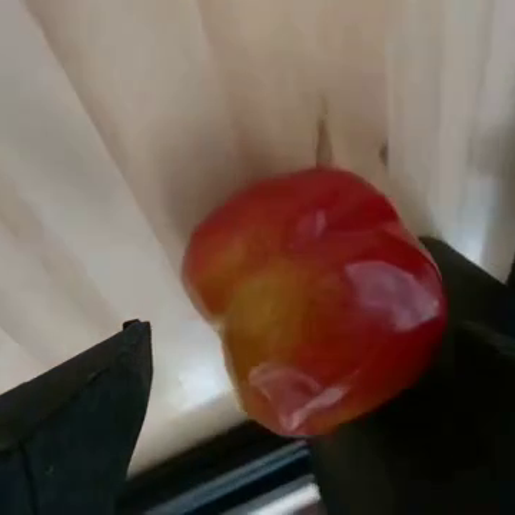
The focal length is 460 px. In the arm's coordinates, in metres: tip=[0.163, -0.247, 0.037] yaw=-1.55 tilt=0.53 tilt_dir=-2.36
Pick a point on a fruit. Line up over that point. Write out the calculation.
Fruit: pixel (314, 281)
Spot straight below the gripper: (312, 338)
Offset right in the image ≈ -0.001 m
Offset up in the image ≈ 0.020 m
Image right, in the arm's axes = (cos(yaw), sin(yaw)) = (cos(-1.55), sin(-1.55)) = (0.021, -1.000)
Image up, in the arm's axes = (-sin(yaw), cos(yaw)) = (1.000, 0.021)
Move = offset right * image right + offset up * image up = -0.001 * (0.021, -1.000) + 0.020 * (1.000, 0.021) = (0.020, 0.001) m
Goal = tip + move = (0.163, -0.247) + (0.020, 0.001) = (0.183, -0.246) m
Distance to move = sqrt(0.020^2 + 0.001^2) = 0.02002 m
Lined up before moving (within 0.02 m)? 0.02002 >= 0.02, so no
